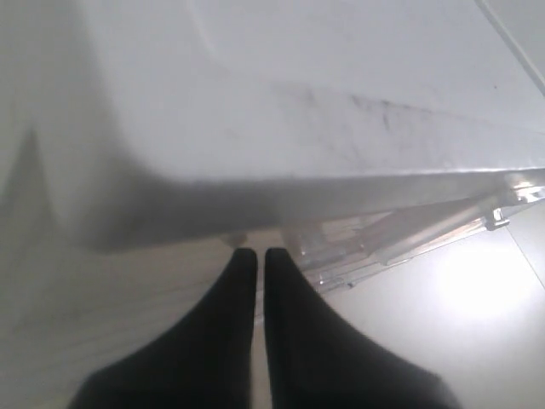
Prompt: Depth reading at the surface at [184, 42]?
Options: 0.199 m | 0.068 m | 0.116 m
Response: 0.068 m

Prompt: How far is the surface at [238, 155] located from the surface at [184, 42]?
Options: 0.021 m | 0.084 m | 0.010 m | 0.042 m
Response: 0.021 m

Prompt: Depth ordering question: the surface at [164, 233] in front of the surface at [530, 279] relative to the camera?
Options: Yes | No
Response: Yes

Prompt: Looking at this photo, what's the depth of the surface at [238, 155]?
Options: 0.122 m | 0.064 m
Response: 0.064 m

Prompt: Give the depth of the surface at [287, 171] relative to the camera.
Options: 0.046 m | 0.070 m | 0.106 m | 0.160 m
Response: 0.070 m

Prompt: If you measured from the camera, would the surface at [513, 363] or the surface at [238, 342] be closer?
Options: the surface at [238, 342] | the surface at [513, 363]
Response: the surface at [238, 342]

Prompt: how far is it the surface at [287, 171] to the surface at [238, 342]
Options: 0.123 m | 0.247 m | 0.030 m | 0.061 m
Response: 0.030 m

